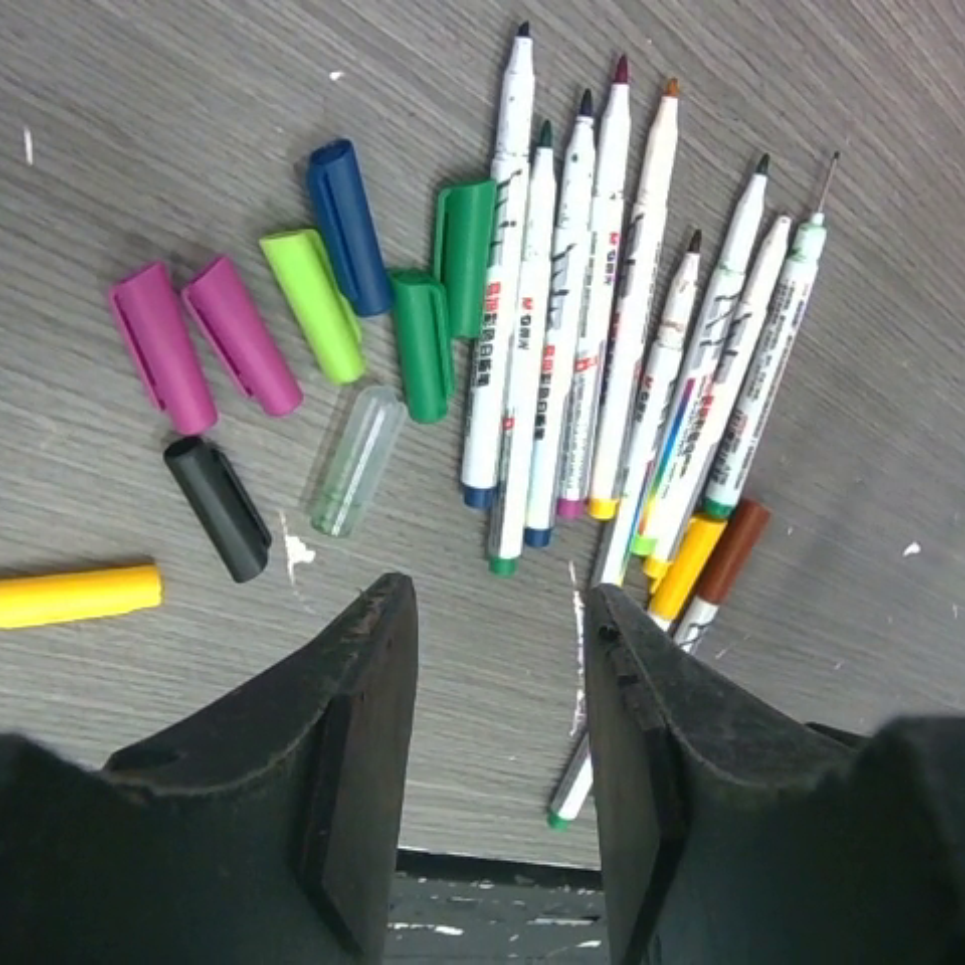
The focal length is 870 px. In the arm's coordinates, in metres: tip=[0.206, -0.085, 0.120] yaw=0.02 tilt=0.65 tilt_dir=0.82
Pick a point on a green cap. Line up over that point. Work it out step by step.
Green cap: pixel (294, 252)
Going straight down, the gripper lands at: (315, 407)
Offset right in the image ≈ -0.005 m
Offset up in the image ≈ 0.043 m
Image right, in the arm's axes = (cos(yaw), sin(yaw)) = (cos(0.02), sin(0.02)) = (1.000, 0.020)
Image up, in the arm's axes = (-sin(yaw), cos(yaw)) = (-0.020, 1.000)
Move = offset right × image right + offset up × image up = -0.005 × (1.000, 0.020) + 0.043 × (-0.020, 1.000) = (-0.006, 0.043) m
Target = tip + move = (0.206, -0.085) + (-0.006, 0.043) = (0.200, -0.042) m
Length of the move = √((-0.006)² + 0.043²) = 0.043 m
Lined up before moving (within 0.02 m)? 0.043 ≥ 0.02, so no
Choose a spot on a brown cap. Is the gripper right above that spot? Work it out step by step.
Brown cap: pixel (750, 517)
Going straight down, the gripper lands at: (315, 407)
Offset right in the image ≈ 0.155 m
Offset up in the image ≈ -0.064 m
Image right, in the arm's axes = (cos(yaw), sin(yaw)) = (cos(0.02), sin(0.02)) = (1.000, 0.020)
Image up, in the arm's axes = (-sin(yaw), cos(yaw)) = (-0.020, 1.000)
Move = offset right × image right + offset up × image up = 0.155 × (1.000, 0.020) + (-0.064) × (-0.020, 1.000) = (0.156, -0.061) m
Target = tip + move = (0.206, -0.085) + (0.156, -0.061) = (0.362, -0.146) m
Length of the move = √(0.156² + (-0.061)²) = 0.168 m
Lined up (within 0.02 m)? 0.168 ≥ 0.02, so no
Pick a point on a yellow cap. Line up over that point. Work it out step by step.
Yellow cap: pixel (29, 602)
Going straight down, the gripper lands at: (315, 407)
Offset right in the image ≈ -0.078 m
Offset up in the image ≈ -0.036 m
Image right, in the arm's axes = (cos(yaw), sin(yaw)) = (cos(0.02), sin(0.02)) = (1.000, 0.020)
Image up, in the arm's axes = (-sin(yaw), cos(yaw)) = (-0.020, 1.000)
Move = offset right × image right + offset up × image up = -0.078 × (1.000, 0.020) + (-0.036) × (-0.020, 1.000) = (-0.077, -0.038) m
Target = tip + move = (0.206, -0.085) + (-0.077, -0.038) = (0.129, -0.123) m
Length of the move = √((-0.077)² + (-0.038)²) = 0.086 m
Lined up before moving (within 0.02 m)? 0.086 ≥ 0.02, so no
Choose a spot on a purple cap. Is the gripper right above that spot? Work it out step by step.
Purple cap: pixel (218, 296)
Going straight down, the gripper lands at: (315, 407)
Offset right in the image ≈ -0.023 m
Offset up in the image ≈ 0.034 m
Image right, in the arm's axes = (cos(yaw), sin(yaw)) = (cos(0.02), sin(0.02)) = (1.000, 0.020)
Image up, in the arm's axes = (-sin(yaw), cos(yaw)) = (-0.020, 1.000)
Move = offset right × image right + offset up × image up = -0.023 × (1.000, 0.020) + 0.034 × (-0.020, 1.000) = (-0.024, 0.034) m
Target = tip + move = (0.206, -0.085) + (-0.024, 0.034) = (0.182, -0.051) m
Length of the move = √((-0.024)² + 0.034²) = 0.042 m
Lined up (within 0.02 m)? 0.042 ≥ 0.02, so no
